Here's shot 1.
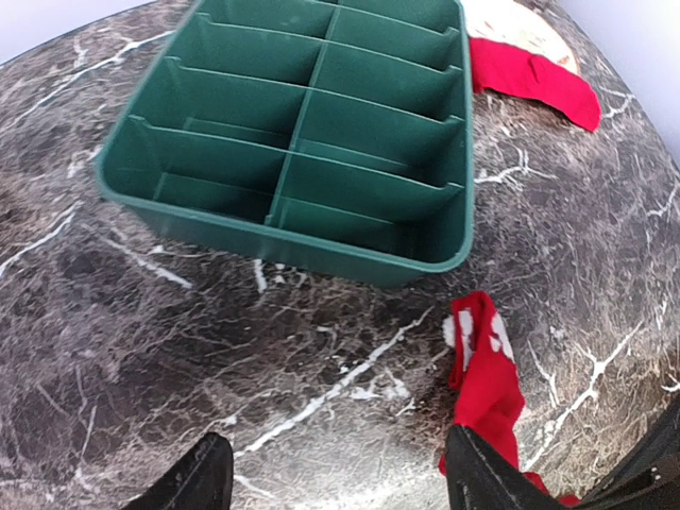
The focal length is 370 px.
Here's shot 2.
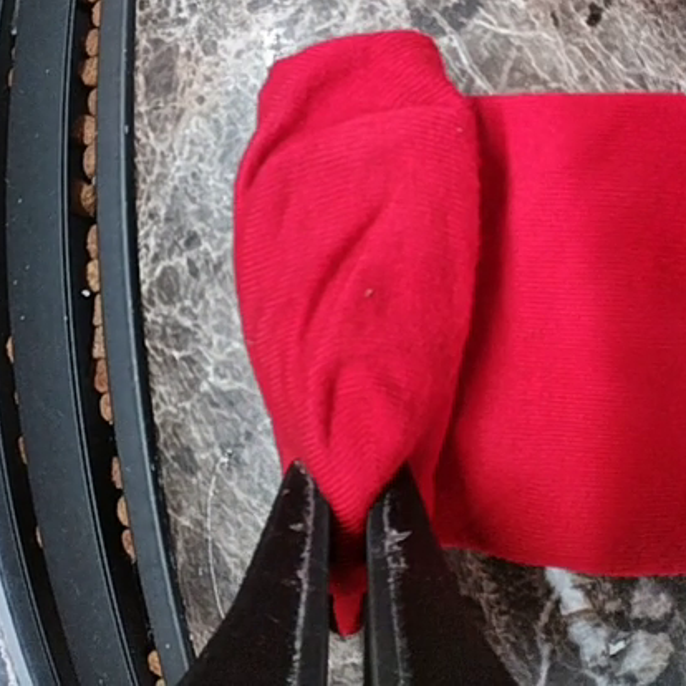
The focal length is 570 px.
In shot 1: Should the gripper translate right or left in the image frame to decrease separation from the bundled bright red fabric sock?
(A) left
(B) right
B
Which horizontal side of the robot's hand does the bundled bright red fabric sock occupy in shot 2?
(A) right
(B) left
A
